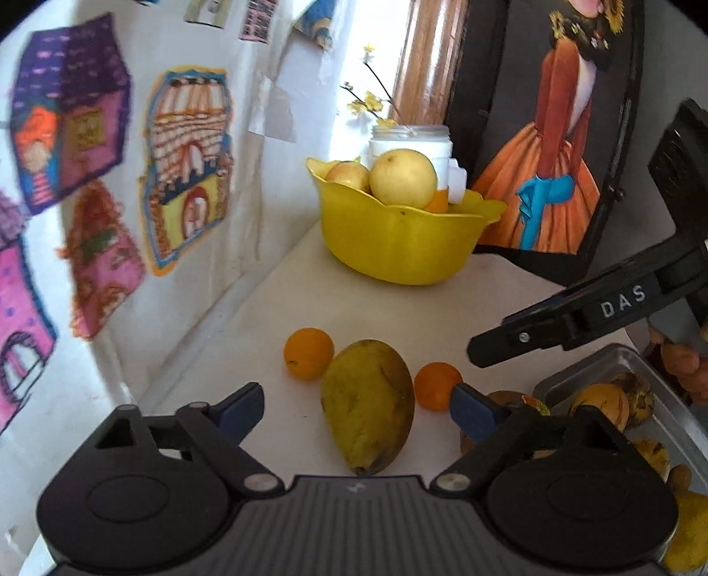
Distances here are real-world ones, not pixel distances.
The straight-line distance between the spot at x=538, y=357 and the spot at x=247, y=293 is 11 inches.
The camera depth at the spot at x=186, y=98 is 5 inches.
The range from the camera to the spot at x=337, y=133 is 14 inches.
